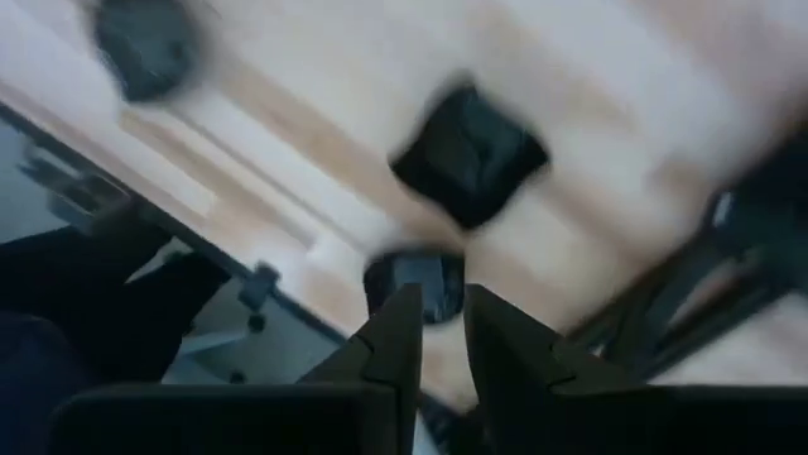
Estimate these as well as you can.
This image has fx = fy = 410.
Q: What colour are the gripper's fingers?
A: Black or dark grey
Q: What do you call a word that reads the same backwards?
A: A palindrome
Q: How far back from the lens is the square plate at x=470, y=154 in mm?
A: 292 millimeters
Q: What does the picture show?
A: A blurry view from above of a few dark, dish-like objects on a light wooden surface, with dark gripper fingers at the bottom edge.
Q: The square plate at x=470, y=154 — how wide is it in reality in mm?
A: 84 millimeters
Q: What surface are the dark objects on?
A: They are on a light wooden tabletop with a striped grain.
